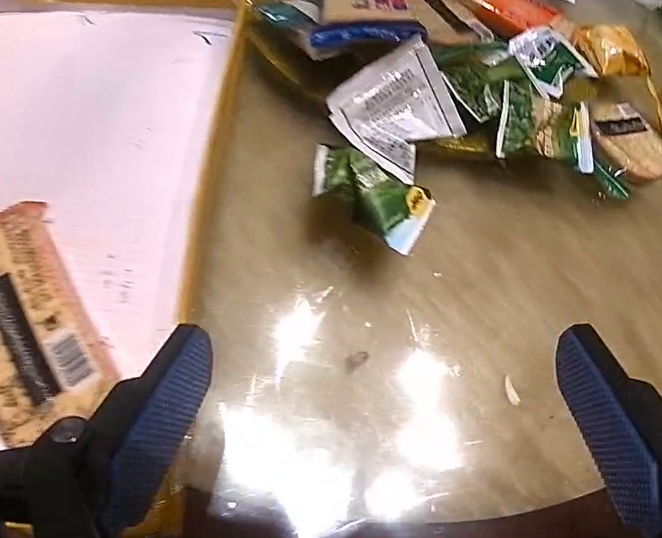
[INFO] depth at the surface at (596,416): 88 millimetres
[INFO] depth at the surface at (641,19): 477 millimetres
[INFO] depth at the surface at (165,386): 96 millimetres
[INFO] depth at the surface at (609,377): 86 millimetres
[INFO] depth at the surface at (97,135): 234 millimetres
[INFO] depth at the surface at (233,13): 287 millimetres
